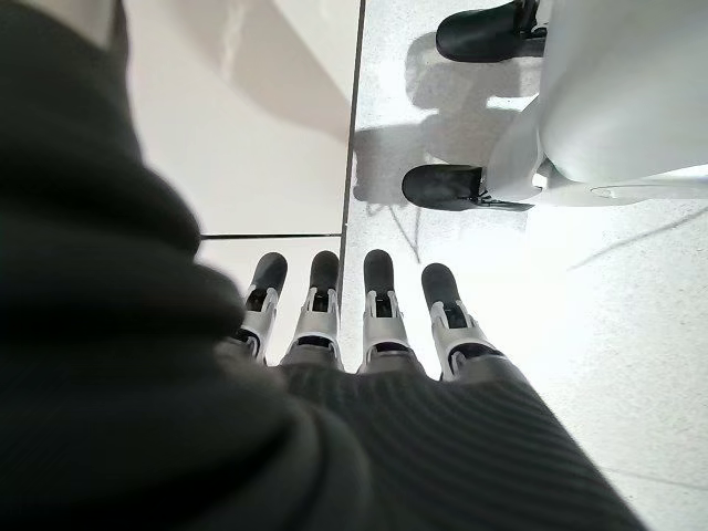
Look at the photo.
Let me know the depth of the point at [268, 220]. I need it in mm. around 279 millimetres
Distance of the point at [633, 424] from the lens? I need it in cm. around 42.7 centimetres
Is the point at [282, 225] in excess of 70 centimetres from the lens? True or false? false
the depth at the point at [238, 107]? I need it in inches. around 9.0 inches
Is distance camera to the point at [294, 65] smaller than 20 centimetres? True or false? false
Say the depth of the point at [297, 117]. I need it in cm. around 30.8 centimetres
